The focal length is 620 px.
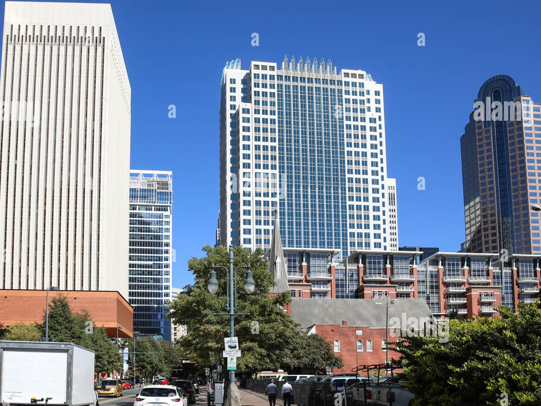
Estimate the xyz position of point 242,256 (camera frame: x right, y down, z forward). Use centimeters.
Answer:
(-178, 336, 3903)

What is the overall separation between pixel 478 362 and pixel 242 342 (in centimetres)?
2760

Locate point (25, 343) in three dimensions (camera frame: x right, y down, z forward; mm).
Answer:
(-7709, 4409, 19433)

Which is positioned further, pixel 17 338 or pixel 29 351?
pixel 17 338

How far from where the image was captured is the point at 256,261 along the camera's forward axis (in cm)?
3964

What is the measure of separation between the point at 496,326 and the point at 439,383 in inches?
87.9

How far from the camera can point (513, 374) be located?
10.8 m

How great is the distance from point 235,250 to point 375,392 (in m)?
18.5

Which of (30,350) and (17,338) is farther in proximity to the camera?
(17,338)

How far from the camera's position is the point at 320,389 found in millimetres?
33188

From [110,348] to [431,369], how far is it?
66.7m

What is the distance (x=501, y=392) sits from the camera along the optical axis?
10.9m

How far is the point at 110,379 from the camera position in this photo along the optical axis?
4668 centimetres

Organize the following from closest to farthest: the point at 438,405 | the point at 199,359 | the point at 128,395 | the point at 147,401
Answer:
the point at 438,405 < the point at 147,401 < the point at 199,359 < the point at 128,395

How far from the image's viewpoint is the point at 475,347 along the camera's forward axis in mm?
12249

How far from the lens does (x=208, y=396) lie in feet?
120

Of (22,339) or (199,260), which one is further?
(22,339)

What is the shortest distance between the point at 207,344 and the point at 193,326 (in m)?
1.93

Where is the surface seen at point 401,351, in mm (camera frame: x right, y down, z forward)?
(3454, 3925, 16562)

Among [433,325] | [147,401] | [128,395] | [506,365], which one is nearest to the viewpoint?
[506,365]

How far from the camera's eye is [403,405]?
2110 centimetres

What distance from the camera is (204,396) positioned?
187 feet

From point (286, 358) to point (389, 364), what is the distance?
58.4 metres
